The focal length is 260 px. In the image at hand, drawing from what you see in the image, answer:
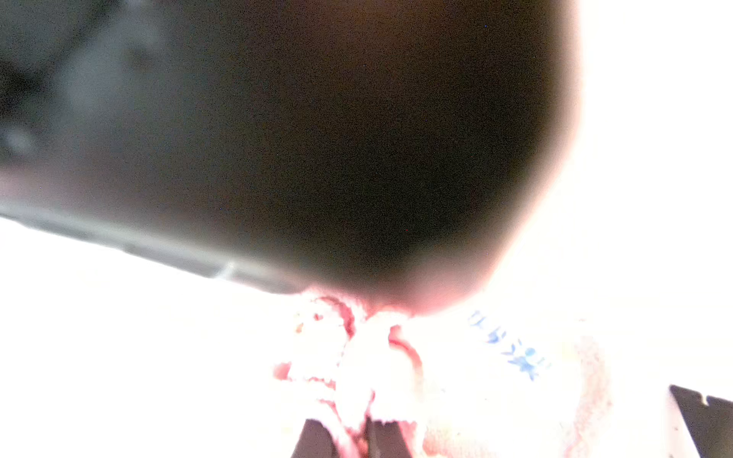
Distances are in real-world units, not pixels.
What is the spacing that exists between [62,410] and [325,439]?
0.455 ft

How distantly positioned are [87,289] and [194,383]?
2.44 inches

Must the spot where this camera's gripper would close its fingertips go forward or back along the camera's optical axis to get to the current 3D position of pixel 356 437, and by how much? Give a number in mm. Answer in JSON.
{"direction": "back", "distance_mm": 31}

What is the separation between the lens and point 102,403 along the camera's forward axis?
0.12 meters

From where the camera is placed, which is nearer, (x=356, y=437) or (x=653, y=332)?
(x=356, y=437)

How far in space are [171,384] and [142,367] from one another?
1.4cm

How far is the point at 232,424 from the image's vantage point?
0.383 feet

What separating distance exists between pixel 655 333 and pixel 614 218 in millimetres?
48

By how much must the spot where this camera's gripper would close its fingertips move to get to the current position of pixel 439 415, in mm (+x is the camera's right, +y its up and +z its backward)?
(38, -28, -20)

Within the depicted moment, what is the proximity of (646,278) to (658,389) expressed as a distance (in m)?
0.04

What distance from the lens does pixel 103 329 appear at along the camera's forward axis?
0.377 ft

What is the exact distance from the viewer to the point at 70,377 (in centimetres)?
11.5

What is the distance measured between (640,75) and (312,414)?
0.19 meters

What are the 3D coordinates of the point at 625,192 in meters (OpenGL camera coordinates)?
(0.122, 0.015, -0.116)

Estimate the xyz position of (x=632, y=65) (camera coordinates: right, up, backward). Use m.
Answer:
(0.130, 0.071, -0.119)

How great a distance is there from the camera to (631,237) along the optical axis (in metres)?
0.11

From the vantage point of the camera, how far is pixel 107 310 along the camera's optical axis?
0.377 ft

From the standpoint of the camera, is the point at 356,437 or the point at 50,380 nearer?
the point at 356,437

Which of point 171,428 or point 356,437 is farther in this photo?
point 171,428

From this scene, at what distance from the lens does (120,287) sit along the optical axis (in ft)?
0.38

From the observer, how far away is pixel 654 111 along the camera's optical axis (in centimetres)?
11.8

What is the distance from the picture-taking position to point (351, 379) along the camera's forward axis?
78 mm

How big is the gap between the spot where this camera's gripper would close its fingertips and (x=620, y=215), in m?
0.13

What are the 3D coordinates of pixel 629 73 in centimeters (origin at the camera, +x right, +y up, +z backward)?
(12.8, 6.7, -11.9)

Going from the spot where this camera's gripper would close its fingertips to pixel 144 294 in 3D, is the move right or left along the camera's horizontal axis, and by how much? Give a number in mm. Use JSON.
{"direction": "left", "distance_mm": 95}
